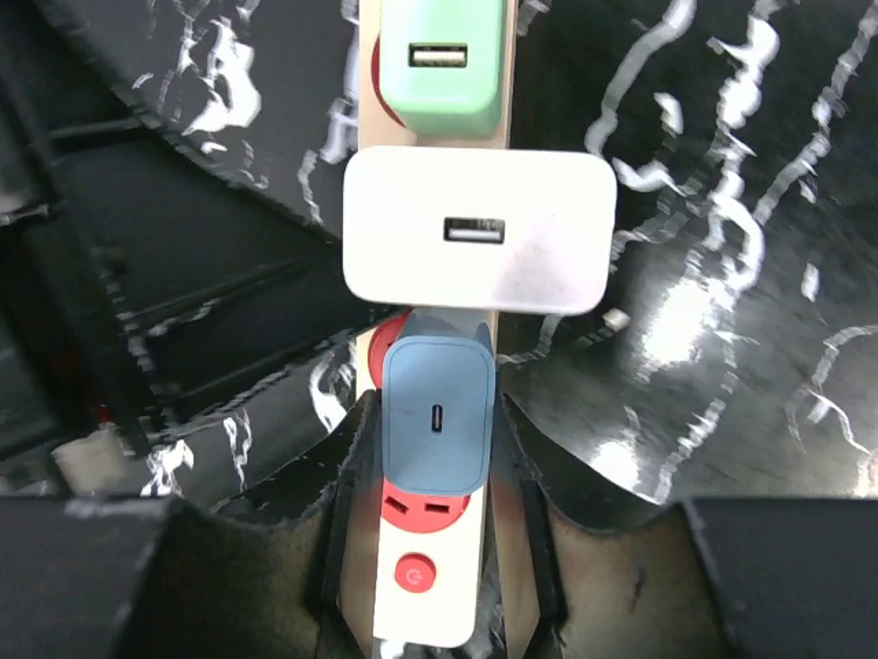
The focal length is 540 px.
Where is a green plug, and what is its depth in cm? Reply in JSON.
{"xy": [441, 74], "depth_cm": 11.1}
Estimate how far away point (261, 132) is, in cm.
21.3
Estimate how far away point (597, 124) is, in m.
0.176
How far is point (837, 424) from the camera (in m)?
0.172
